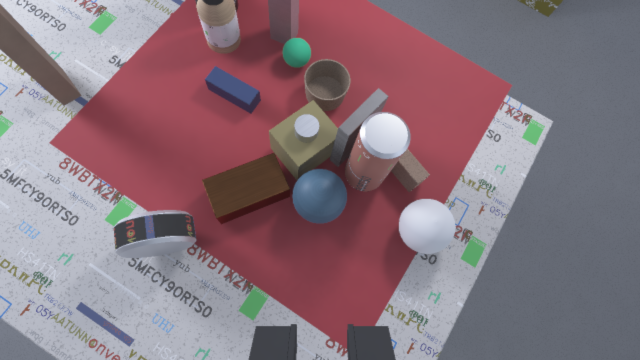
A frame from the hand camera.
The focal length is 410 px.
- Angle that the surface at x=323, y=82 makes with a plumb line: 89 deg
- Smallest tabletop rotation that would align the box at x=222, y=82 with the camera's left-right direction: 30 deg
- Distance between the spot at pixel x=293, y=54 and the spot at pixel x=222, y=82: 10.3 cm
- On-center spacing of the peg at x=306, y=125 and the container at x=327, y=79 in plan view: 9.0 cm
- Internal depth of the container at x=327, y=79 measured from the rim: 3.5 cm
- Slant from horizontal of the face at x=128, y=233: 23 deg
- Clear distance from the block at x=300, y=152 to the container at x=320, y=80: 1.6 cm
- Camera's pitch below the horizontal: 73 deg
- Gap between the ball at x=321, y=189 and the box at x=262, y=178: 0.4 cm
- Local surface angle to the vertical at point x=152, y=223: 77 deg
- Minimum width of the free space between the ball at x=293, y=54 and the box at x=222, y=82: 6.2 cm
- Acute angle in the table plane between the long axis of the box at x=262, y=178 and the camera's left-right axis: 24 deg
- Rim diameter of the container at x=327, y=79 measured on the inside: 5.8 cm
